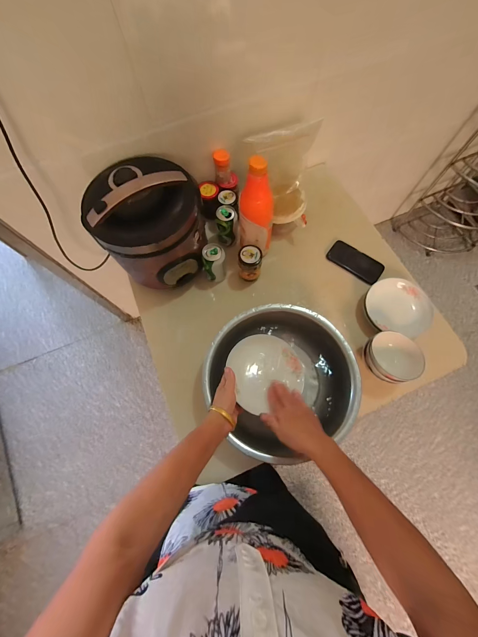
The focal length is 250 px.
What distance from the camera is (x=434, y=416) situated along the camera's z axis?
3.615ft

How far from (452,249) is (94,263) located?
68.83 inches

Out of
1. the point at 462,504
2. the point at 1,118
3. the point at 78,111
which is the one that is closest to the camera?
the point at 1,118

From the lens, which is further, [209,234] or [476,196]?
[476,196]

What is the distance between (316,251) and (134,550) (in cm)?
76.7

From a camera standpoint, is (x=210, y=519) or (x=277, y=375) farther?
(x=277, y=375)

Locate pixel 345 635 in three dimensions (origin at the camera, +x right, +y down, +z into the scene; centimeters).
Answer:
(9.0, 26.8, 20.7)

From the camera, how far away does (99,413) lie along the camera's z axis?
3.716 feet

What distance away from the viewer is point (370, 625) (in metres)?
0.222

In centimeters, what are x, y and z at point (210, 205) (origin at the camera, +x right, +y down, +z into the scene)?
(-9.0, -35.5, 77.0)

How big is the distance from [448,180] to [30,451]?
2484 mm

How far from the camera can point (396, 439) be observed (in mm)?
1075

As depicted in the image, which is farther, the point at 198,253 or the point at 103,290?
the point at 103,290

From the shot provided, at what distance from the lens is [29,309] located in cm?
128.6

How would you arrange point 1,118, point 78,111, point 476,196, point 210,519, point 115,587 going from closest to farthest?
point 115,587 < point 210,519 < point 1,118 < point 78,111 < point 476,196

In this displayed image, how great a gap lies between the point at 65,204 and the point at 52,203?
1.17 inches

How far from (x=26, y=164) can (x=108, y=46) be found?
30.4 cm

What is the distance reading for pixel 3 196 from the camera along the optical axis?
593 mm

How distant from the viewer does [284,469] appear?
1061 millimetres

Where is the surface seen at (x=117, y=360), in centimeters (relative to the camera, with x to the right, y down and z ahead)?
(-60.8, 21.1, 123.0)

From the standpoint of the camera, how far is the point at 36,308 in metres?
1.304

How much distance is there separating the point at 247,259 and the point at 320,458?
18.61 inches

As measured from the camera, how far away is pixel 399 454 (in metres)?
1.057
